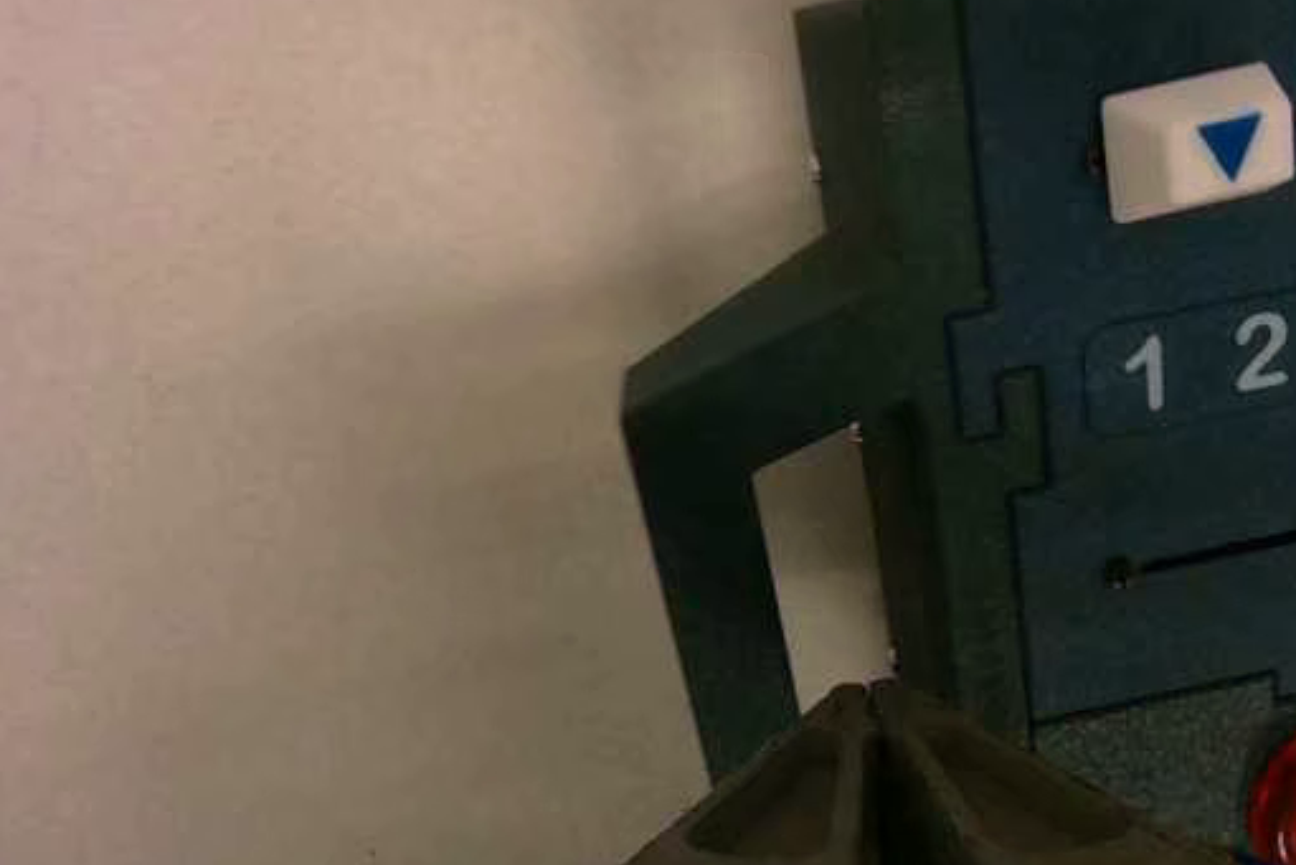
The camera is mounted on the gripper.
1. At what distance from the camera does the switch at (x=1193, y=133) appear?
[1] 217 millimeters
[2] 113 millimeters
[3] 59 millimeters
[2] 113 millimeters
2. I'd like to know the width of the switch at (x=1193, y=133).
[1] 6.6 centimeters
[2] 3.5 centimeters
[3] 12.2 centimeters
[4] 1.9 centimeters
[4] 1.9 centimeters
